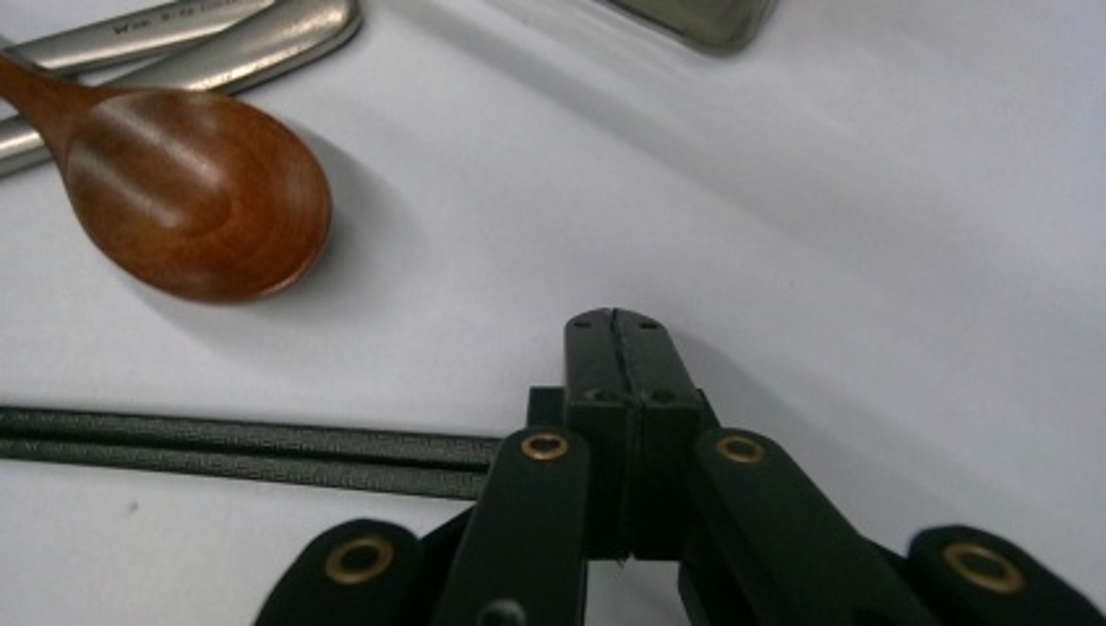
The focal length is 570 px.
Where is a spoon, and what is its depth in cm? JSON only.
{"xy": [196, 189], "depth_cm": 10.8}
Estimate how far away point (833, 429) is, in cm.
11.1
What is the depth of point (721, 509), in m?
0.062
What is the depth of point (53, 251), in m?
0.121
